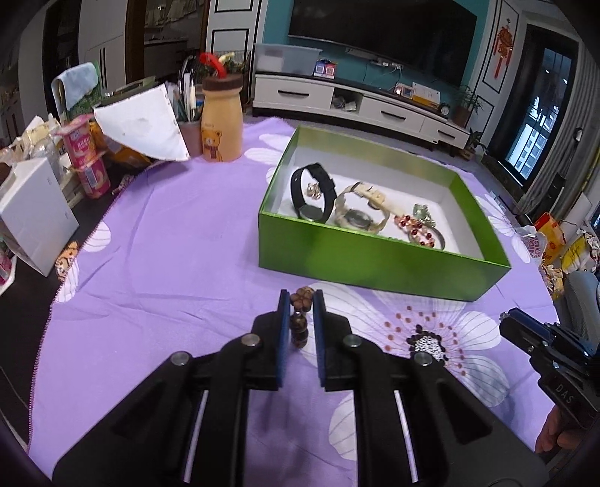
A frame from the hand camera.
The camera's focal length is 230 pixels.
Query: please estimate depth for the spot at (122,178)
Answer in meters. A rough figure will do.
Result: About 0.29 m.
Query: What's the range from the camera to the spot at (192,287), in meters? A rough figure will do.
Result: About 0.20 m.
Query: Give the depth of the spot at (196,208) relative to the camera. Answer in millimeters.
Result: About 268 mm.
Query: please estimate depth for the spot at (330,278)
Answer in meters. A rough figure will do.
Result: About 0.22 m.
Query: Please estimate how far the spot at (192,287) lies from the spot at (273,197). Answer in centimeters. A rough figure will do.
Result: About 12 cm.
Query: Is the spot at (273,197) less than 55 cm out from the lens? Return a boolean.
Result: True
